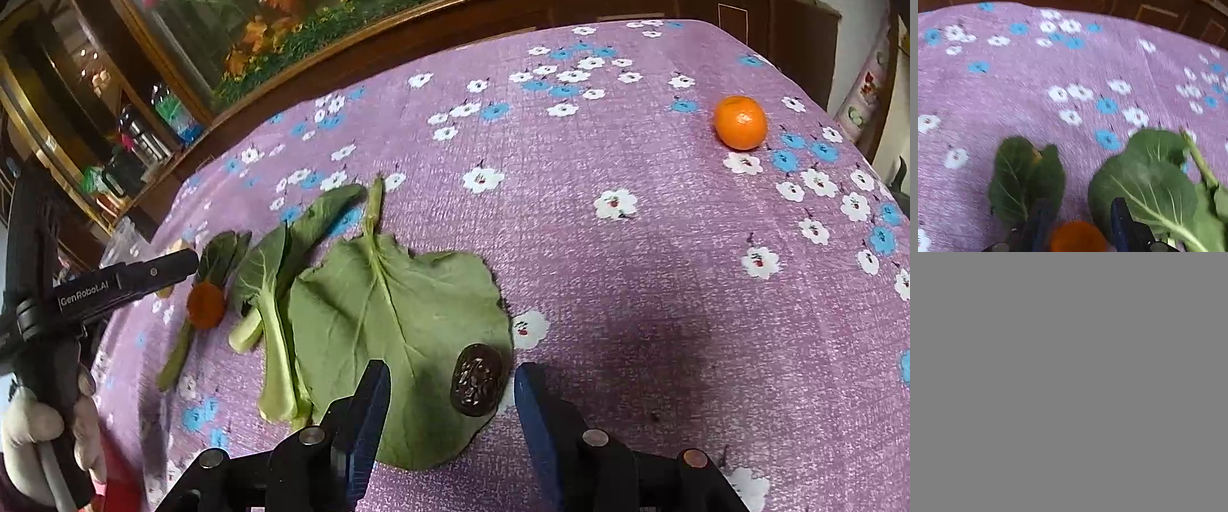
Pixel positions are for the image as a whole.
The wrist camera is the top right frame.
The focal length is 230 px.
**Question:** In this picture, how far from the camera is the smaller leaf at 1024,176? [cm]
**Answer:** about 15.3 centimeters

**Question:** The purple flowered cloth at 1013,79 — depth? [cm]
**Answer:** about 22.7 centimeters

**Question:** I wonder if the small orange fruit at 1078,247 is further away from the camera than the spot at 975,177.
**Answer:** no

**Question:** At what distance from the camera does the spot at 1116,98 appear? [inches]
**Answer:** about 9.4 inches

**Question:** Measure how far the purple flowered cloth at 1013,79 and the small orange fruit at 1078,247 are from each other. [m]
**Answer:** about 0.172 meters

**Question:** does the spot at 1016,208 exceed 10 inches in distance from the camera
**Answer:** no

